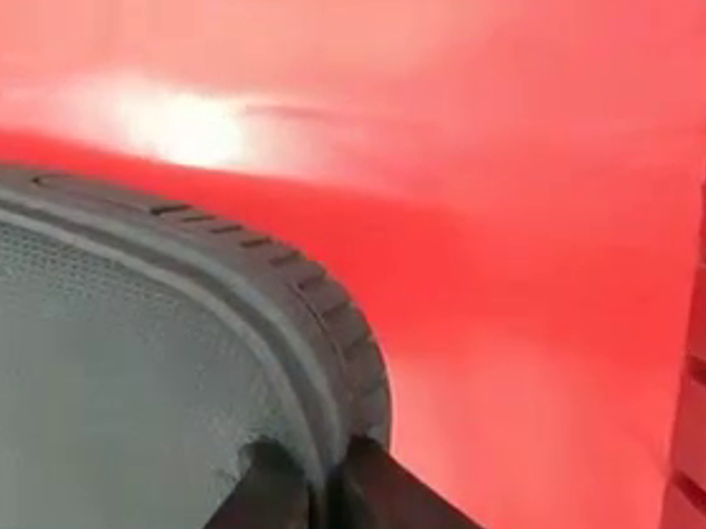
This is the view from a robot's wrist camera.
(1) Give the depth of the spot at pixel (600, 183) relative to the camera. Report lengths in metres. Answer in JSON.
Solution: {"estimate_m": 0.246}
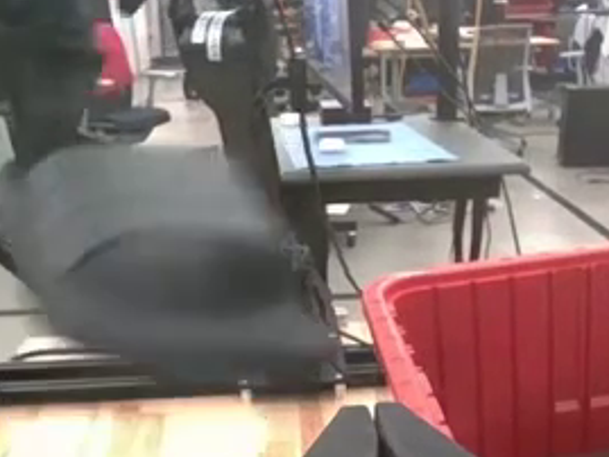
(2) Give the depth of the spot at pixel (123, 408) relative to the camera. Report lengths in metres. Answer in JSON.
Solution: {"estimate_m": 0.809}
